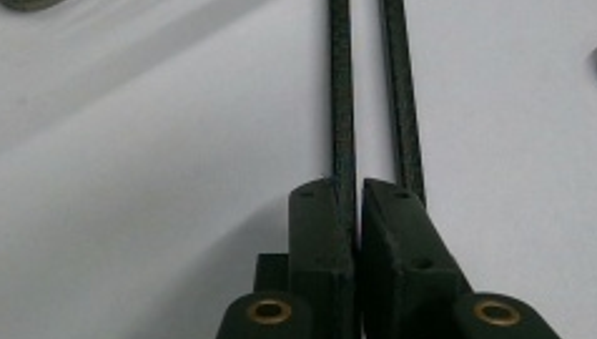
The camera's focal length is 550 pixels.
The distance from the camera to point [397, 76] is 0.139 metres.
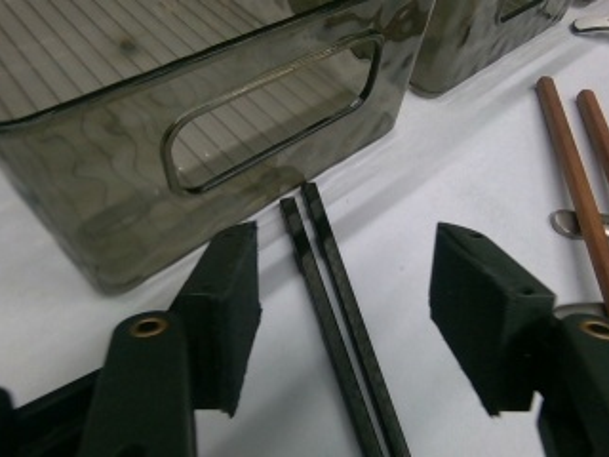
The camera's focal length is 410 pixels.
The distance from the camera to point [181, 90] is 0.100 metres.
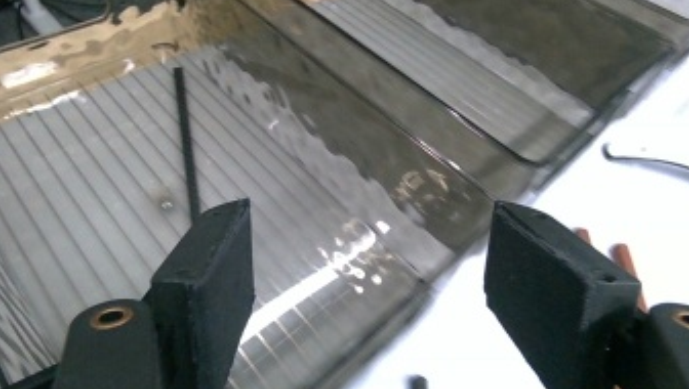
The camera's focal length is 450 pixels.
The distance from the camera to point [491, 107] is 0.315 metres.
